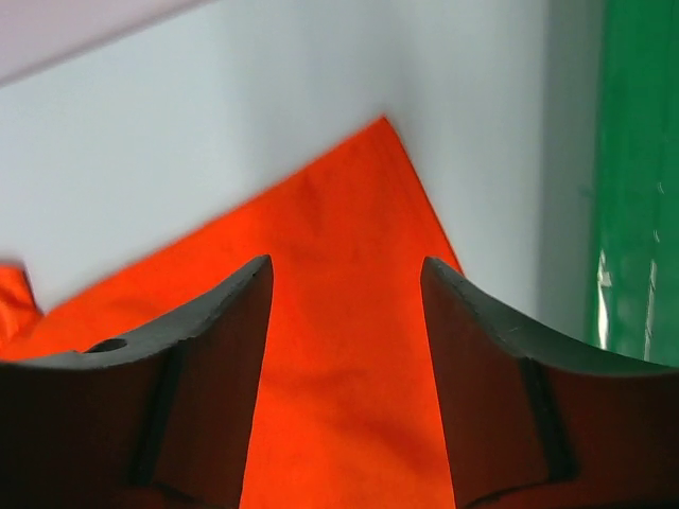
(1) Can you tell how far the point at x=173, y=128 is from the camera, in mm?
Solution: Approximately 348 mm
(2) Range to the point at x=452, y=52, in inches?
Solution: Approximately 11.4 in
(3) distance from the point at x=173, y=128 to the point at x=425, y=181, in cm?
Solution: Approximately 21.3 cm
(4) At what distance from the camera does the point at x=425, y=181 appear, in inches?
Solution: Approximately 11.6 in
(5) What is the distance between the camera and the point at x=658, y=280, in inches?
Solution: Approximately 9.7 in
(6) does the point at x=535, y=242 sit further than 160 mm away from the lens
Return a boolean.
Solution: True
